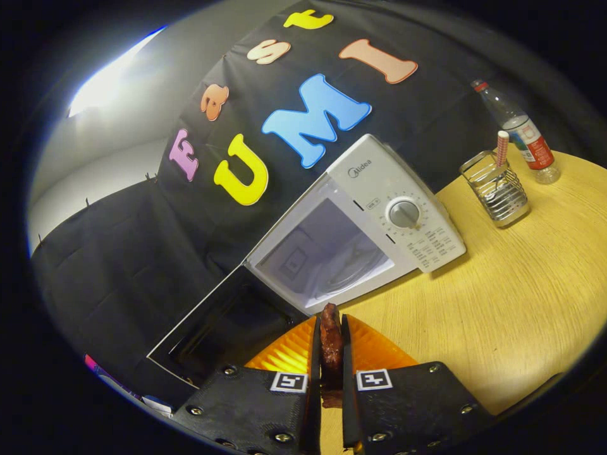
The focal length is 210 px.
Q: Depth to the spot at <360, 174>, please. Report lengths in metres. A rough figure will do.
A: I'd say 0.24 metres.
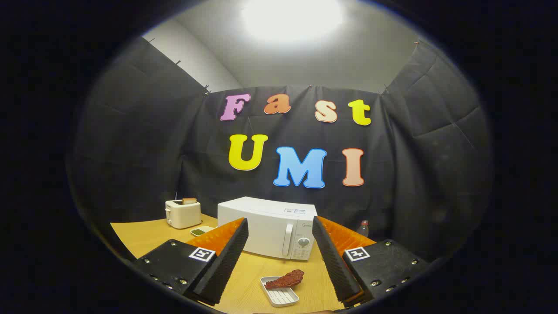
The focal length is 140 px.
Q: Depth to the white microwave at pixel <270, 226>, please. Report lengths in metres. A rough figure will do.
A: I'd say 0.47 metres.
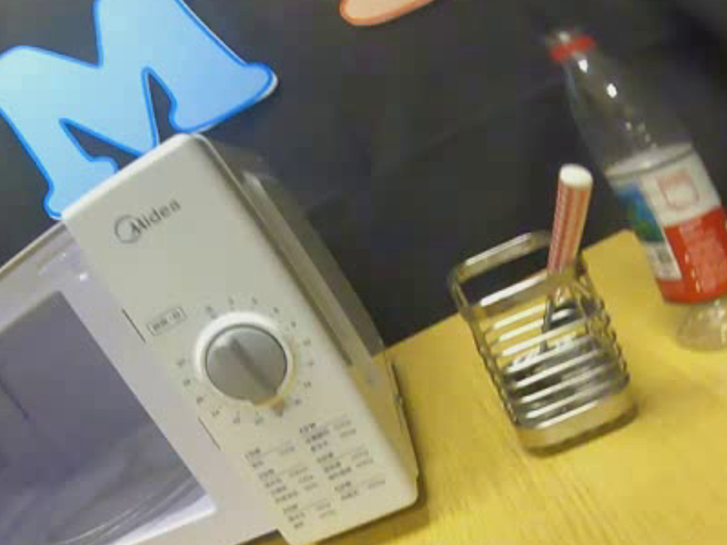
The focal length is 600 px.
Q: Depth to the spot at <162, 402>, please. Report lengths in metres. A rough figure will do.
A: I'd say 0.29 metres.
